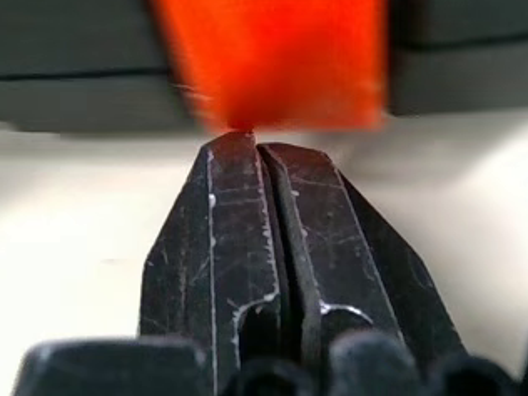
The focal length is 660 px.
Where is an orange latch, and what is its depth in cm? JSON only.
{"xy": [274, 27], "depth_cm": 8.4}
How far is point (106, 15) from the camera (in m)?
0.089
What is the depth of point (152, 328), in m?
0.066
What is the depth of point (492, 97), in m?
0.112
